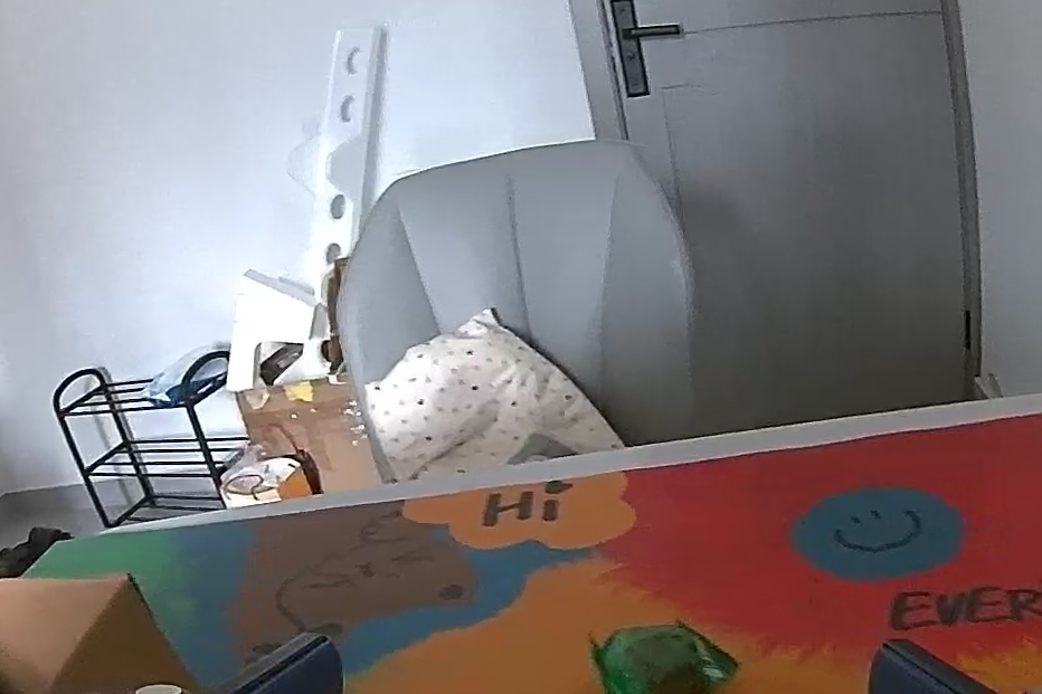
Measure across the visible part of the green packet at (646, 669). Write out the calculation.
Real size ≈ 5.9 cm
Opposite edges: (597, 674), (735, 662)
Size in the image = √((735 − 597)² + (674 − 662)²) = 139 px
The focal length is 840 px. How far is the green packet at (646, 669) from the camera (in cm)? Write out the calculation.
Distance = focal length × real size ÷ size in the image = 840 × 5.9 ÷ 139 = 35.7 cm
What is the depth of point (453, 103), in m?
1.85
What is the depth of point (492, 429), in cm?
104.0
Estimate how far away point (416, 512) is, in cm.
55.6
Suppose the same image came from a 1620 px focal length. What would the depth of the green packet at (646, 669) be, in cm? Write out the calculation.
Distance = focal length × real size ÷ size in the image = 1620 × 5.9 ÷ 139 = 68.8 cm
